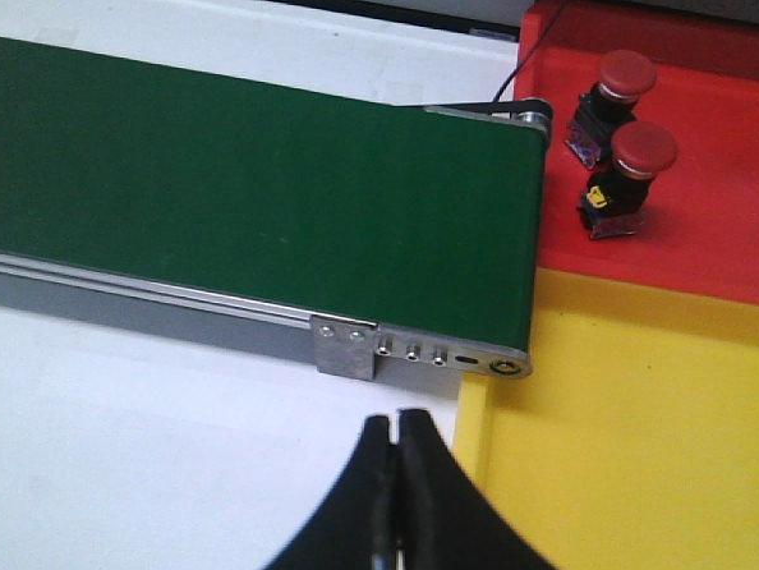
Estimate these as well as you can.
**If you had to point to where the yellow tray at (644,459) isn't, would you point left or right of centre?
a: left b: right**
a

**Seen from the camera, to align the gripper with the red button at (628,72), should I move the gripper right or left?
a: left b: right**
b

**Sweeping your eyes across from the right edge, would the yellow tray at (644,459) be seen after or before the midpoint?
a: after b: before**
b

